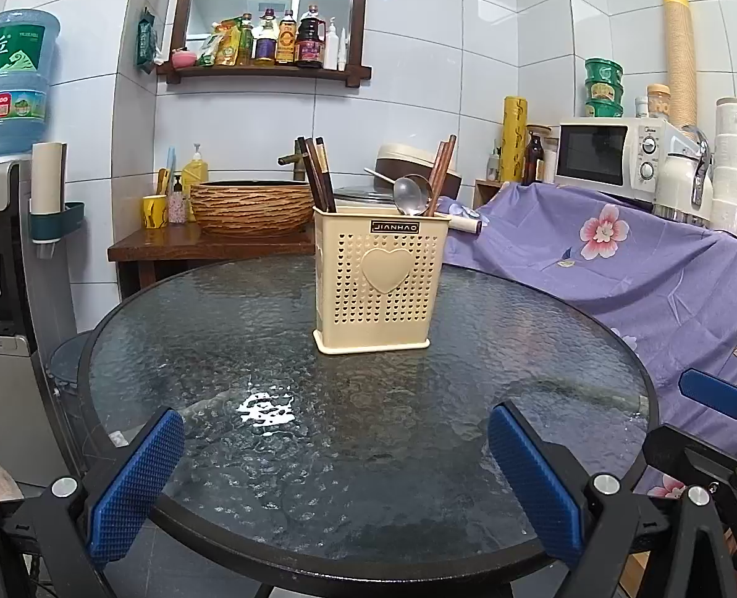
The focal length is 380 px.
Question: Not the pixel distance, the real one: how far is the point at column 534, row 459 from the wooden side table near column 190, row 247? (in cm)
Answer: 96.1

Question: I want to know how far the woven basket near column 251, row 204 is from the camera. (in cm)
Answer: 92.4

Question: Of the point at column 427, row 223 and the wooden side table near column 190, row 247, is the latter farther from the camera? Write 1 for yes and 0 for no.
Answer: 1

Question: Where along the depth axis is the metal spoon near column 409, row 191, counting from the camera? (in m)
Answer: 0.427

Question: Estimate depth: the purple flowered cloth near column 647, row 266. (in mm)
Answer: 707

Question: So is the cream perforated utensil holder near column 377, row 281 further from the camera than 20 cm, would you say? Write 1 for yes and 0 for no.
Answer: 1

